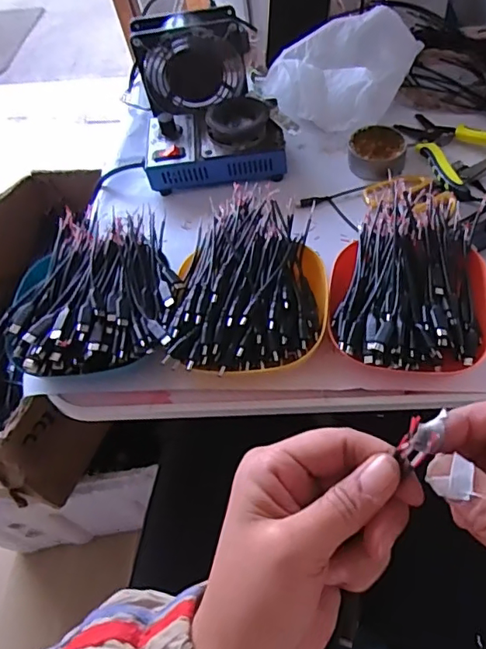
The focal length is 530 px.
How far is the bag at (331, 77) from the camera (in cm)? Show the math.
Edge pixels: (281, 114), (401, 17)
Real size ≈ 18.2 cm
Size in the image = sqrt((401 - 281)^2 + (114 - 17)^2) = 154 px
Distance from the camera = focal length * real size / size in the image = 530 * 18.2 / 154 = 62.6 cm
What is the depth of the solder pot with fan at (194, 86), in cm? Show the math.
Edge pixels: (196, 10), (219, 185)
Real size ≈ 19.8 cm
Size in the image = sqrt((219 - 196)^2 + (185 - 10)^2) = 177 px
Distance from the camera = focal length * real size / size in the image = 530 * 19.8 / 177 = 59.3 cm
